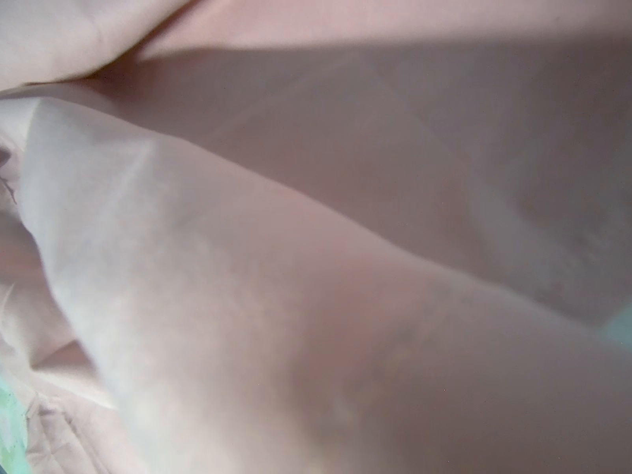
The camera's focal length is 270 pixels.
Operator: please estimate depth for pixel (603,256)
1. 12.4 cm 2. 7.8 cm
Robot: 2
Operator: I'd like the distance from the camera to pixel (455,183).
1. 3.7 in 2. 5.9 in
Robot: 1
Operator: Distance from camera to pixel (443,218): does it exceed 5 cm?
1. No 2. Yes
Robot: 2
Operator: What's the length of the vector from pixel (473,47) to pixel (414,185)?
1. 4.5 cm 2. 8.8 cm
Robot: 1
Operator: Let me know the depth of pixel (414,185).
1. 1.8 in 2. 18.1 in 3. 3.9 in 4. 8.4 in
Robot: 3
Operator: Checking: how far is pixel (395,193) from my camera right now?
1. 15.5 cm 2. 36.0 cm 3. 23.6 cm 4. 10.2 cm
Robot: 4
